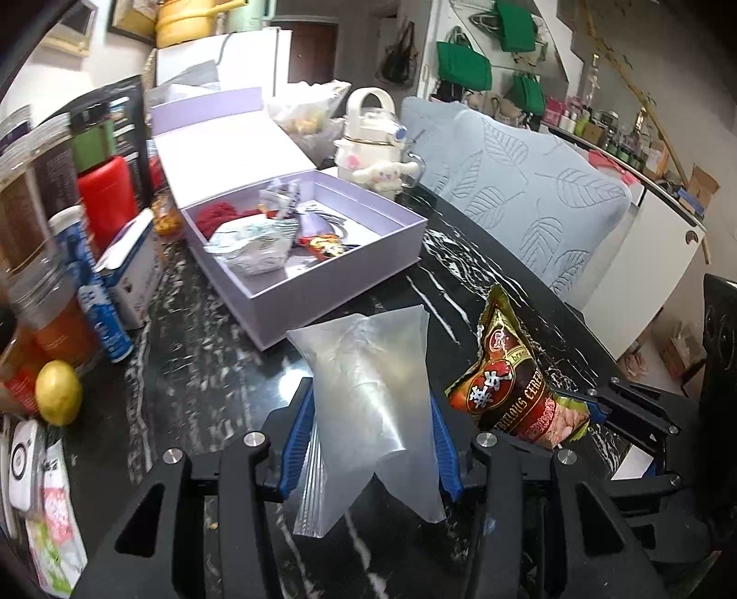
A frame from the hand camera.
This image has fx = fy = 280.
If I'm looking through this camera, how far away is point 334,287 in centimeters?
25.4 cm
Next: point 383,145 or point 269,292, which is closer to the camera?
point 269,292
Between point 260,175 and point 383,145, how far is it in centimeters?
18.0 cm
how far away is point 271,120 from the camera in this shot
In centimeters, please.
42.1 cm
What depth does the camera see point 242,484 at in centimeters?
5.7 cm
